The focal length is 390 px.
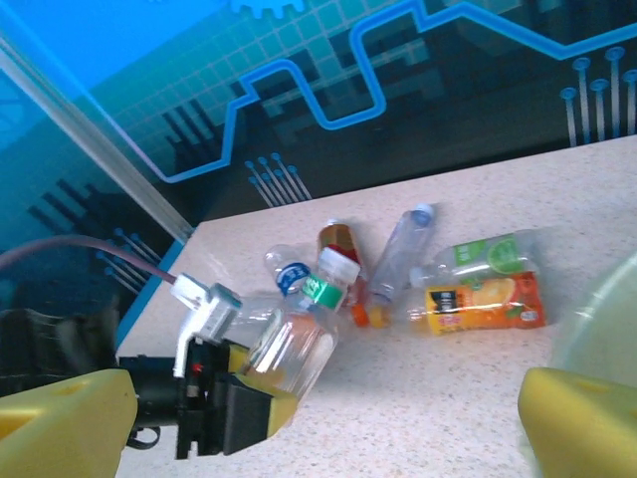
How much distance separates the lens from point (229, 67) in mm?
692

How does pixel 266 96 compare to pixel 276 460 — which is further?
pixel 266 96

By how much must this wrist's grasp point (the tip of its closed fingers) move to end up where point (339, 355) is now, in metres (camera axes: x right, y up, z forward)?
(0.027, -0.123, 0.457)

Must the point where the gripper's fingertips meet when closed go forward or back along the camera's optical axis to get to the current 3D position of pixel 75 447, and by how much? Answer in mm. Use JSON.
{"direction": "back", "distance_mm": 21}

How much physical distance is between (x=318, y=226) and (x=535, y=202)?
1.271 feet

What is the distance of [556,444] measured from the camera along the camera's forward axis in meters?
0.080

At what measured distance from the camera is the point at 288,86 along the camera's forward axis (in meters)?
0.687

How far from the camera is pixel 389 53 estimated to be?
1.954 ft

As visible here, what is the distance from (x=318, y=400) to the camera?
515 millimetres

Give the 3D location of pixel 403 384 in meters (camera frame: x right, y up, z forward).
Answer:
(0.102, -0.173, 0.475)

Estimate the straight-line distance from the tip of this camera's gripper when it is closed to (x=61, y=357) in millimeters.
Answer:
255

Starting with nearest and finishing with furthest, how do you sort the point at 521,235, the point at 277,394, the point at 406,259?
the point at 277,394 < the point at 521,235 < the point at 406,259

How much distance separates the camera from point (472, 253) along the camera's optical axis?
0.487m

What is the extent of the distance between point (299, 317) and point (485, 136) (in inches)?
18.91

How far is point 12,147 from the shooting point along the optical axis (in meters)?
0.789

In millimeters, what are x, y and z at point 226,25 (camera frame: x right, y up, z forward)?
(-154, 359, 638)

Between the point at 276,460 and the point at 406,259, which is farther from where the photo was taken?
the point at 406,259

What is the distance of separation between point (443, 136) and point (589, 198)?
0.244 metres

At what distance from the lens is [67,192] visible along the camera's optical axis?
86.5cm

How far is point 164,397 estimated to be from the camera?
0.311 meters

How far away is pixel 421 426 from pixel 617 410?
40.8 cm

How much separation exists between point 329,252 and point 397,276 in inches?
7.94

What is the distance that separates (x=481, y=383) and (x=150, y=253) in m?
0.868

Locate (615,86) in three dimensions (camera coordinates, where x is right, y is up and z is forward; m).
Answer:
(0.413, 0.219, 0.538)

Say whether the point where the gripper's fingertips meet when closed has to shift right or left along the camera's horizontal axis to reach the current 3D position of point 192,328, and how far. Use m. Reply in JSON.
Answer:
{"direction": "left", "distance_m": 0.104}

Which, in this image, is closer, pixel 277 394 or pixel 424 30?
pixel 277 394

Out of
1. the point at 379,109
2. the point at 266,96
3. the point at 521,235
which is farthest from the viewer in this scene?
the point at 266,96
